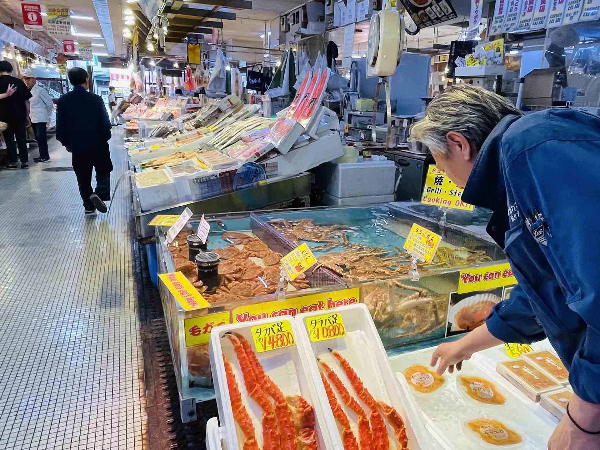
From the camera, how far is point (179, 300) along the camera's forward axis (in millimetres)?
1657

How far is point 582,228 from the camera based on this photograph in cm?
77

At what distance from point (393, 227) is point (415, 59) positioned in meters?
6.90

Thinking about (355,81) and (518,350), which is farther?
(355,81)

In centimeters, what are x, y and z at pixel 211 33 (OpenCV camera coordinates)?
(-266, -582, 1381)

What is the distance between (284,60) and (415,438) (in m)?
7.14

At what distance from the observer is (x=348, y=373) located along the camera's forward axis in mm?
1444

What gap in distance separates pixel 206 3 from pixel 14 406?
327 inches

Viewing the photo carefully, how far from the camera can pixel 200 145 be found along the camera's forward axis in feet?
17.2

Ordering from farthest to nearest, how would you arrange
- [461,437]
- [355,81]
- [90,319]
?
[355,81]
[90,319]
[461,437]

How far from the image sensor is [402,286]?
77.3 inches

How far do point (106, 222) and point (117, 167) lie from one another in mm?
4505

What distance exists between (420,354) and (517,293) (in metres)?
0.65

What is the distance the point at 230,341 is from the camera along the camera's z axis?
1437mm

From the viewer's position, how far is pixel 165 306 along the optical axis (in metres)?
2.53

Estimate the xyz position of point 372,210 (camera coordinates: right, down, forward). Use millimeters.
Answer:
(561, -112, 3407)

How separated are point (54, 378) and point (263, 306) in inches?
62.8

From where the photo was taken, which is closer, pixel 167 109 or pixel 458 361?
pixel 458 361

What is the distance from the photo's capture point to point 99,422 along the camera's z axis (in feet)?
7.30

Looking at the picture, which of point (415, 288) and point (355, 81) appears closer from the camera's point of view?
point (415, 288)

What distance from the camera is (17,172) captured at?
9.03 m

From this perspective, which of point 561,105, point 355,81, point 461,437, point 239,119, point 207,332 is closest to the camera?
point 461,437

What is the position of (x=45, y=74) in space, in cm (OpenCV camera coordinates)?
(-1094, -649, 2011)
